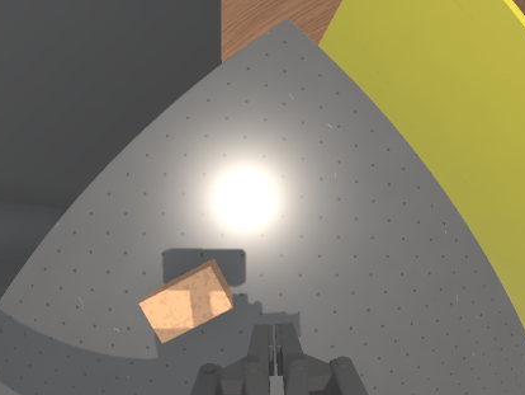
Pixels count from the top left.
| the box at (188, 301) side relative to gripper (left/right) | left |
| the box at (188, 301) distance along gripper axis | 0.101 m |
